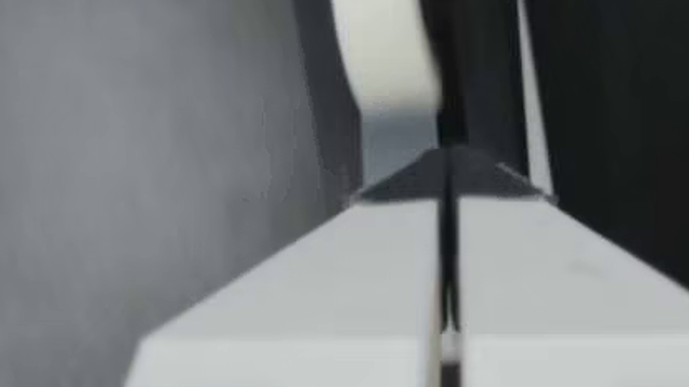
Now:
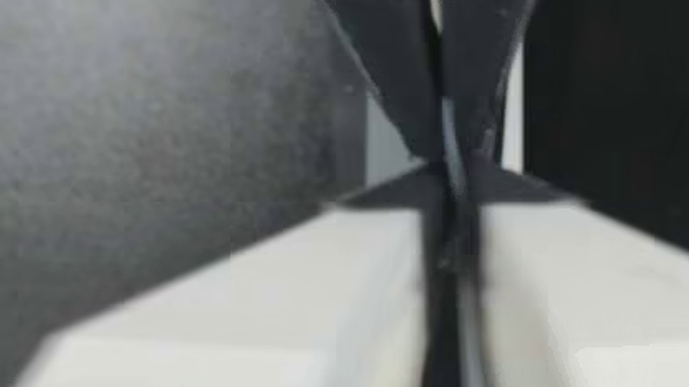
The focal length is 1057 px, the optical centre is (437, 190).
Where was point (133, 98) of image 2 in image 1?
[111, 250]
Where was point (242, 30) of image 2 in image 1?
[225, 156]
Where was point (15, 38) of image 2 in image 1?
out of view
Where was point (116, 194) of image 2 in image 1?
[99, 363]
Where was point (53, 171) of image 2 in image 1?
[28, 346]
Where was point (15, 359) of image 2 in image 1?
out of view
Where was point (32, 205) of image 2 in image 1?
out of view
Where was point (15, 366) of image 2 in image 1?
out of view
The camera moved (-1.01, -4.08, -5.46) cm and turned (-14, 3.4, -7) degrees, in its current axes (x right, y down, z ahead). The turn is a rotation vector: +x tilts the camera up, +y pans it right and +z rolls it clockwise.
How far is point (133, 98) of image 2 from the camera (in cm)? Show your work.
Match in image 1: (111, 250)
Lens distortion: small
Without the rotation = (111, 250) rotated by (14, -3.4, 7) degrees = (44, -58)
Parallax in y = -58 - 98 = -156 px
Pixels from centre = -58 - 190 = -248 px
Depth = (focal length · move down - pixels from centre · move ahead) / parallax = (1057 · (-4.08) - (-248) · (-5.46)) / (-156) = (-4312.56 - 1354.08) / (-156) = -5666.64 / (-156) = 36.3 cm
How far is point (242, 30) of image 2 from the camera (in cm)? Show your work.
Match in image 1: (225, 156)
Lens distortion: small
Without the rotation = (225, 156) rotated by (14, -3.4, 7) degrees = (171, -143)
Parallax in y = -143 - 30 = -173 px
Pixels from centre = -143 - 190 = -333 px
Depth = (focal length · move down - pixels from centre · move ahead) / parallax = (1057 · (-4.08) - (-333) · (-5.46)) / (-173) = (-4312.56 - 1818.18) / (-173) = -6130.74 / (-173) = 35.4 cm
